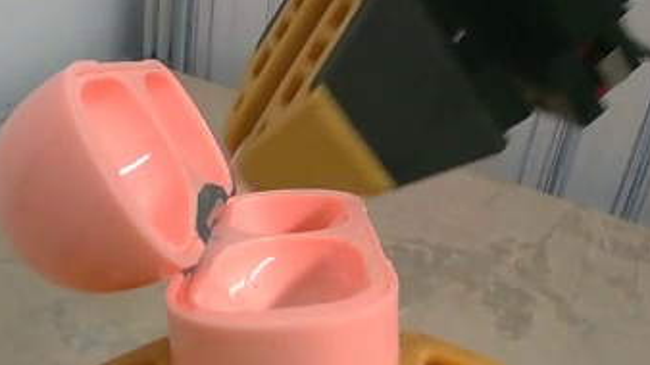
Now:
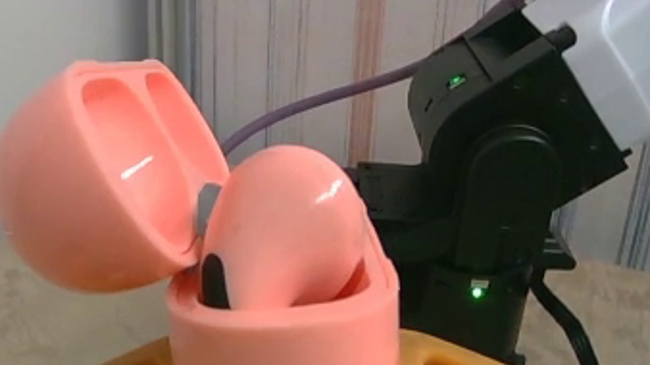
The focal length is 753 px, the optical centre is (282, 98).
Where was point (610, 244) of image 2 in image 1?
[606, 194]
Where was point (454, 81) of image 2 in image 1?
moved
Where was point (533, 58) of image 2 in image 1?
moved
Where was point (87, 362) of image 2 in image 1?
hidden
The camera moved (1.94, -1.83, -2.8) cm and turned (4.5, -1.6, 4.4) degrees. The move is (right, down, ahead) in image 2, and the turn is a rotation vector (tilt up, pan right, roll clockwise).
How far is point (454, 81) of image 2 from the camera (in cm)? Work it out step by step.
Same point in image 1: it moved, so can't triangulate
Depth: about 29.4 cm
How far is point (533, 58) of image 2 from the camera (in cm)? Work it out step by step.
Same point in image 1: it moved, so can't triangulate
Depth: about 26.6 cm
